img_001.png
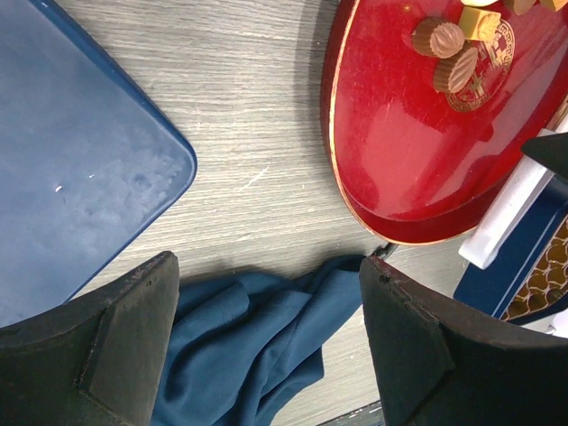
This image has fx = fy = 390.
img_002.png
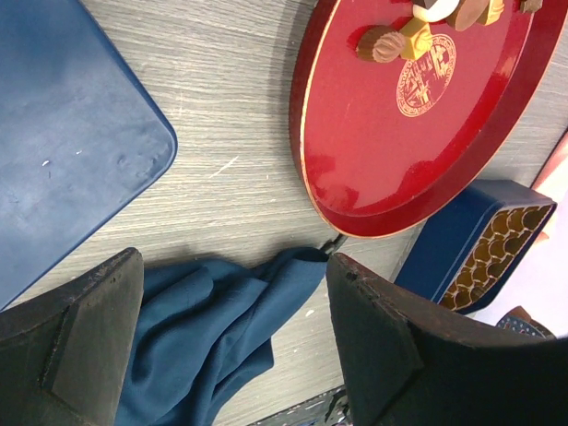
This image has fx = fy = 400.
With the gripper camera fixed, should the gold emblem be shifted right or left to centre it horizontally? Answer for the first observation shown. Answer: Left
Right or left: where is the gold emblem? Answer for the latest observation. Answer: Right
